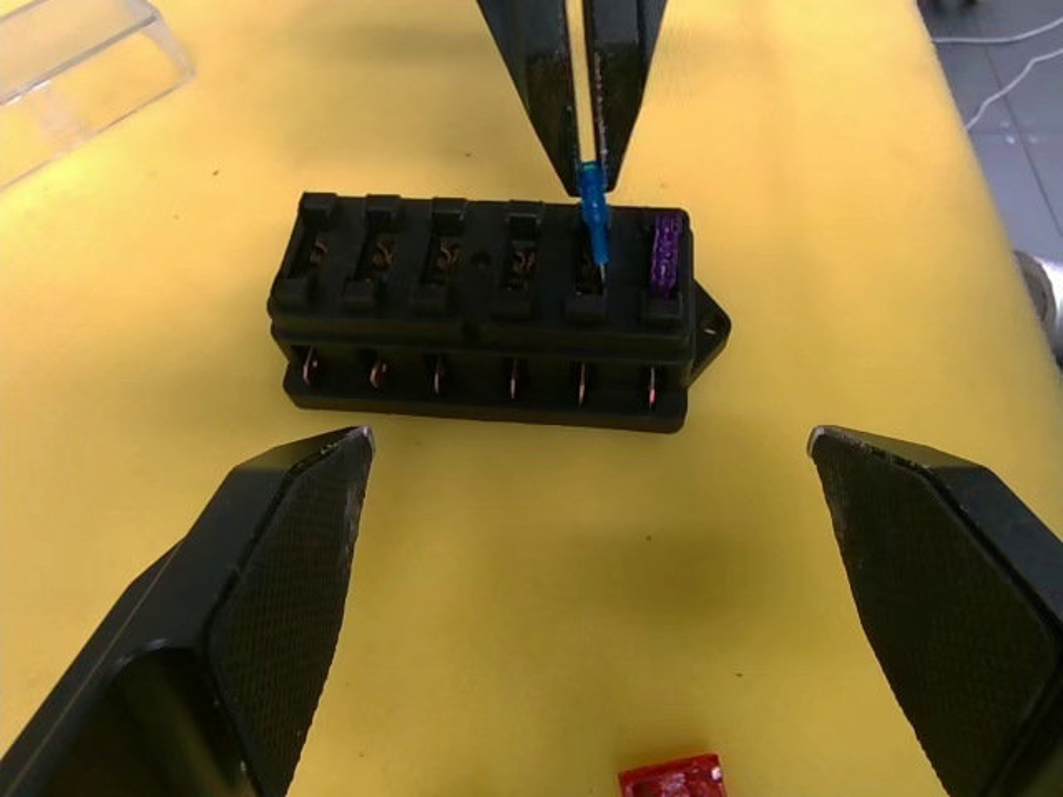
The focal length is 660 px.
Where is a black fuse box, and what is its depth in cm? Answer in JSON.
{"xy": [444, 308], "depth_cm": 13.2}
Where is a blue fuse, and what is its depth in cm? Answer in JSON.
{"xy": [592, 181], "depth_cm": 13.1}
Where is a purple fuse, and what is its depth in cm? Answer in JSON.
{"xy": [670, 223], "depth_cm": 13.9}
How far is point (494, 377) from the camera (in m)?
0.145
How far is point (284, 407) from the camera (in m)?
0.155
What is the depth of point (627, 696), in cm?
12.4
